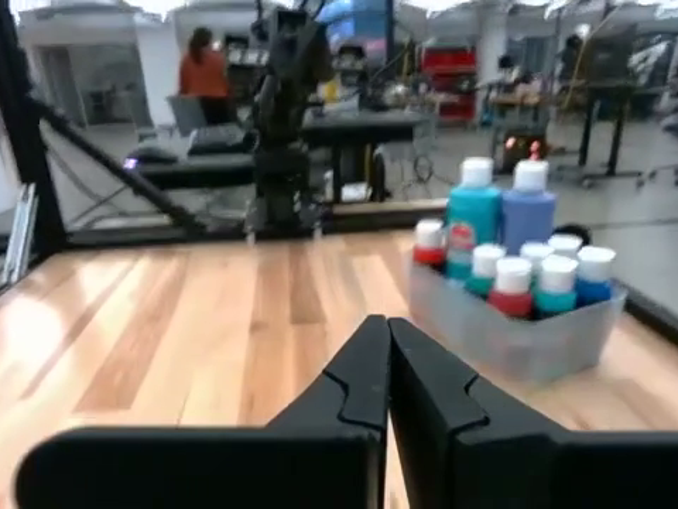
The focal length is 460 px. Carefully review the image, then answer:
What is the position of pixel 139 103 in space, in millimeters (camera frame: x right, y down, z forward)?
(-1646, -1239, 3788)

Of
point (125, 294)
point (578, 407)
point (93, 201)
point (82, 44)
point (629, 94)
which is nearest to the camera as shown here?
point (578, 407)

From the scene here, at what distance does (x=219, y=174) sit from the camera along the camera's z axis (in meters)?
1.102

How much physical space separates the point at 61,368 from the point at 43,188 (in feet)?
1.277

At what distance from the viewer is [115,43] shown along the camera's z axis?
3.605m

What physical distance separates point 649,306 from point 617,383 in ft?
0.468

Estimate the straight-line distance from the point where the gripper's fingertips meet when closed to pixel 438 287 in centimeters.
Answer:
34.9

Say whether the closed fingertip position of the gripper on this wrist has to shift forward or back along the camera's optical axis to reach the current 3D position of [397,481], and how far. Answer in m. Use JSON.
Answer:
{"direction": "forward", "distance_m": 0.182}

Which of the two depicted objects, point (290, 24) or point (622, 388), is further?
point (290, 24)

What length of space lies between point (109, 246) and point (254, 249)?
0.236 metres

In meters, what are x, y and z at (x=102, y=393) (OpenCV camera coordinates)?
(-0.195, 0.115, 0.377)

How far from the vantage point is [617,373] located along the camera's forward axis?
39.2 centimetres

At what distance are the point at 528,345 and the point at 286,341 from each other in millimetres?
220

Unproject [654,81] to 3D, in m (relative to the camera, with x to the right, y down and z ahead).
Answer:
(2.959, -1.621, 4.232)

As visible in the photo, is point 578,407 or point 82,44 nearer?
point 578,407

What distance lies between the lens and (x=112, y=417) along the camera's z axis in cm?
35.1

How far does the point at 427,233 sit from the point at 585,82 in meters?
4.687

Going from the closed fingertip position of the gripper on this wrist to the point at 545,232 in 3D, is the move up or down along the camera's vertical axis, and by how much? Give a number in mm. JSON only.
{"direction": "up", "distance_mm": 40}

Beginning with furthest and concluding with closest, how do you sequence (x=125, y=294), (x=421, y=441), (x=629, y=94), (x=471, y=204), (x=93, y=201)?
(x=629, y=94) > (x=93, y=201) > (x=125, y=294) > (x=471, y=204) > (x=421, y=441)

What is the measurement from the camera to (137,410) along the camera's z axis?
0.357 metres

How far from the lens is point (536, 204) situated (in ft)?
1.374

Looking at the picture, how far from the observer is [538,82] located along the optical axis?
4.280m

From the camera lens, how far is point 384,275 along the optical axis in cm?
59.3

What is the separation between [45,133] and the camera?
0.691m

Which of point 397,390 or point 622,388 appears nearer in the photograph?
point 397,390

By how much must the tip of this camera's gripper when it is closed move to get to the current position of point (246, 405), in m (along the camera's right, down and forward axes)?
(-0.085, 0.099, 0.252)
